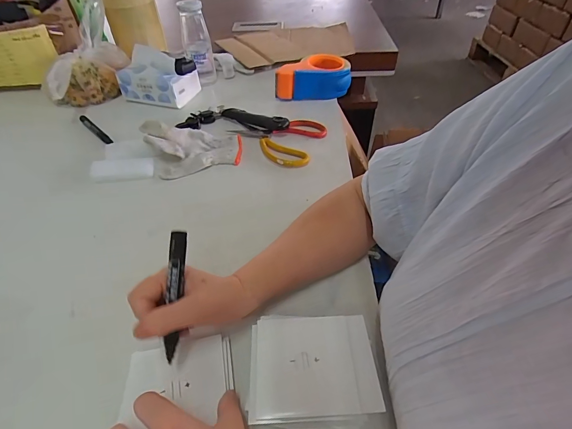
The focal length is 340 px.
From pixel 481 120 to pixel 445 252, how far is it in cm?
11.1

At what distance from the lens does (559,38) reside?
189.2 cm

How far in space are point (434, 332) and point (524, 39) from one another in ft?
8.446

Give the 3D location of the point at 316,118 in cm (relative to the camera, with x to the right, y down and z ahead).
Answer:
(6.6, -20.8, 74.7)

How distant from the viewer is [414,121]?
7.541 feet

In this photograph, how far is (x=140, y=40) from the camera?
31.06 inches

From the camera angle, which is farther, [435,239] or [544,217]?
[435,239]

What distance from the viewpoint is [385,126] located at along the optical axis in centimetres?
225.4

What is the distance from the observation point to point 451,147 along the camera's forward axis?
0.296 meters

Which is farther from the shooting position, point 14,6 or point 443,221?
point 14,6

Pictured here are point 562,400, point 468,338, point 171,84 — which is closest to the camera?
point 562,400

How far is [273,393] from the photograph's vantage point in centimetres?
30.3

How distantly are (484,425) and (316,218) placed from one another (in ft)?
0.831

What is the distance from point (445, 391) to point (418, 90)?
242.8 centimetres

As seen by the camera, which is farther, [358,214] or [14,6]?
[14,6]

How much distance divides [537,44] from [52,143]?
8.279ft

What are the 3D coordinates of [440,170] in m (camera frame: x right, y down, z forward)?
(0.137, -0.039, 0.304)

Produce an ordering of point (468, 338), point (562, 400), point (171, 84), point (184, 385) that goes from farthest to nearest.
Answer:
point (171, 84), point (184, 385), point (468, 338), point (562, 400)

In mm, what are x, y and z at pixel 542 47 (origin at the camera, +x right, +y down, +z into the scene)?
(1503, -982, 2013)

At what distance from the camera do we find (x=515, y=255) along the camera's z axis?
214 millimetres

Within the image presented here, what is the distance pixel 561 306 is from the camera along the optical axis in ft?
0.599

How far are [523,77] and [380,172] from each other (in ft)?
0.484

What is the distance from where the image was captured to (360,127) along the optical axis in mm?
1046
